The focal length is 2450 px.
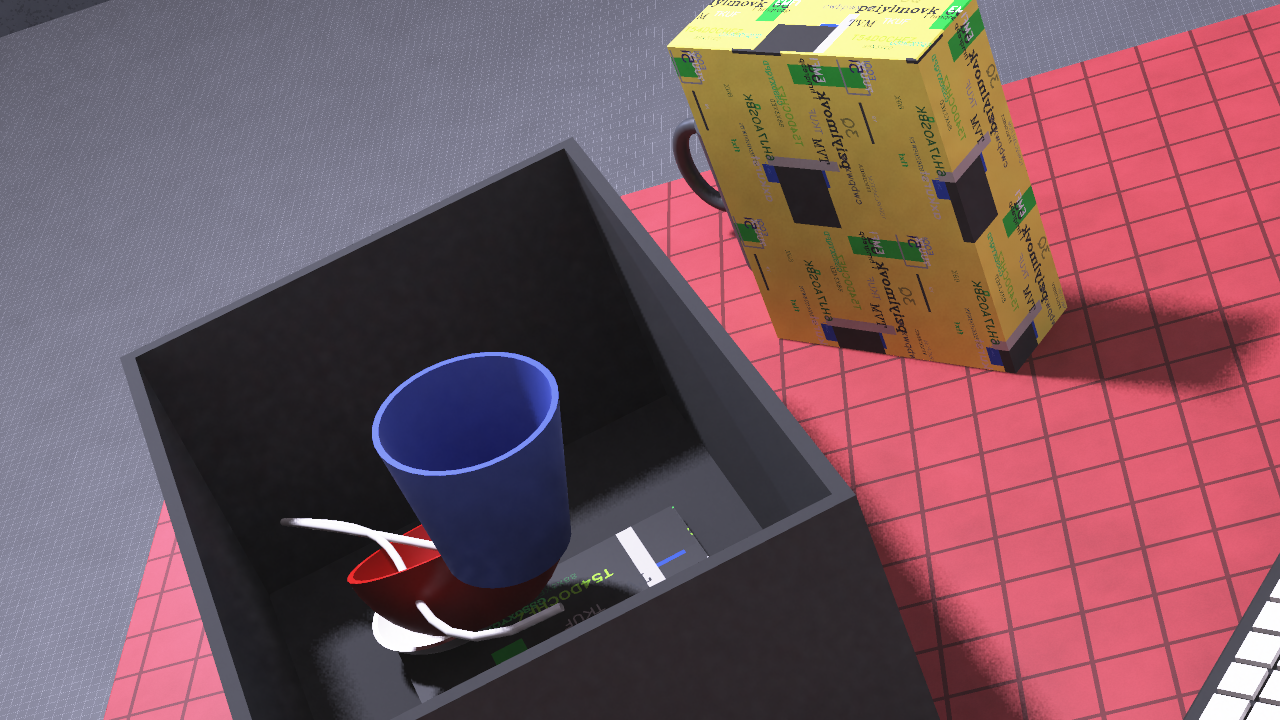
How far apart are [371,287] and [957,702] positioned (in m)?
0.384

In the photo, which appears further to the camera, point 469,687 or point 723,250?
point 723,250

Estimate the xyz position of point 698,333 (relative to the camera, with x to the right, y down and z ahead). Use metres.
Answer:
(0.027, -0.012, 1.121)

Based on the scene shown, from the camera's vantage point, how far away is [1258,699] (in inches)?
40.23

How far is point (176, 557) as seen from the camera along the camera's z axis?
1.407 meters

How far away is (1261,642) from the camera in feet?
3.422

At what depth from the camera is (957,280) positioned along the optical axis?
4.125 feet

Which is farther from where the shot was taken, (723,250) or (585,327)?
(723,250)

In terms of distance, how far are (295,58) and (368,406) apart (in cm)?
237.3

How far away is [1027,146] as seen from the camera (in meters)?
1.451

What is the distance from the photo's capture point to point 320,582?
4.377 ft

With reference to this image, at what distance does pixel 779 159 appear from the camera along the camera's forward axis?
4.194ft

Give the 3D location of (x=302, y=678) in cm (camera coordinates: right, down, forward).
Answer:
(-17.5, 16.5, 127.1)

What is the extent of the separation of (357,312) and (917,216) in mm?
295

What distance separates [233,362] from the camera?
1.271m

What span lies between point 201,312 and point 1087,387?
199.1cm

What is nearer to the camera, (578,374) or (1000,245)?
(1000,245)

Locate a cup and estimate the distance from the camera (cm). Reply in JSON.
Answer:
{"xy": [494, 499], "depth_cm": 105.5}
